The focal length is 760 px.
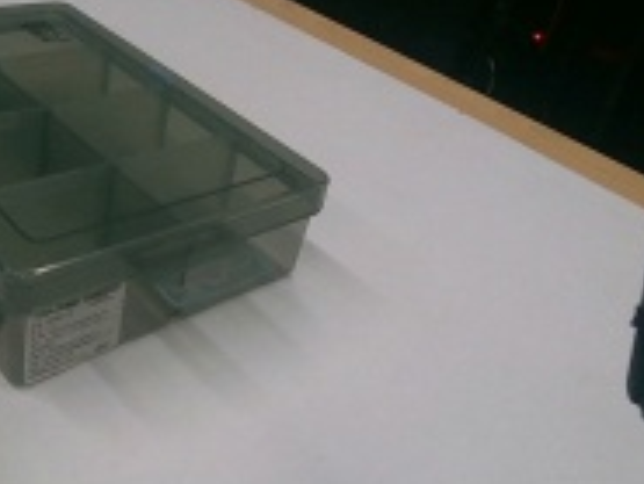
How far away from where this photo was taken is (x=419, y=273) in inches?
13.29

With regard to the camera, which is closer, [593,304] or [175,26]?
[593,304]

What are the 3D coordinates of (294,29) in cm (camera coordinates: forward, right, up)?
(57.3, -2.2, 16.2)

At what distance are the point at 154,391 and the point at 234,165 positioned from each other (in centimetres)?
9.8

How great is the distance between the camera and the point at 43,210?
23.1 cm

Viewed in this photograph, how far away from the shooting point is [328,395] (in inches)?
10.37

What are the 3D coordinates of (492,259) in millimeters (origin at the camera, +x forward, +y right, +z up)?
(362, 77, -8)

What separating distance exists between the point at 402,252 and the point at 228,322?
4.01 inches

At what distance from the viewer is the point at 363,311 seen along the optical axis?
307 millimetres

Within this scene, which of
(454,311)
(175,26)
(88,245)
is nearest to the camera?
(88,245)

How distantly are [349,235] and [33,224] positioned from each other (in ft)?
0.534

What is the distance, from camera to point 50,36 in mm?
349

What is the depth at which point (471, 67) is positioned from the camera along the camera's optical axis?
1879 mm

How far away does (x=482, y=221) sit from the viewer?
0.389m

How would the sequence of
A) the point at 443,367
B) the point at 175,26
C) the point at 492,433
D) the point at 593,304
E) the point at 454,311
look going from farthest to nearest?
the point at 175,26 → the point at 593,304 → the point at 454,311 → the point at 443,367 → the point at 492,433

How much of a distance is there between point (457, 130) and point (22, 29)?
0.263 m

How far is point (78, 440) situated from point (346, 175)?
21.8 centimetres

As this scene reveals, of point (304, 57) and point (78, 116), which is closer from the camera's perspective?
point (78, 116)

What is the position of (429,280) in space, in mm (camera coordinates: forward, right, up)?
(336, 45, -16)

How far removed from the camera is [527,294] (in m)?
0.343

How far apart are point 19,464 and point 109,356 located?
51 mm

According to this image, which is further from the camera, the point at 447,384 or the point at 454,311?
the point at 454,311

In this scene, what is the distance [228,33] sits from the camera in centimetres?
53.5
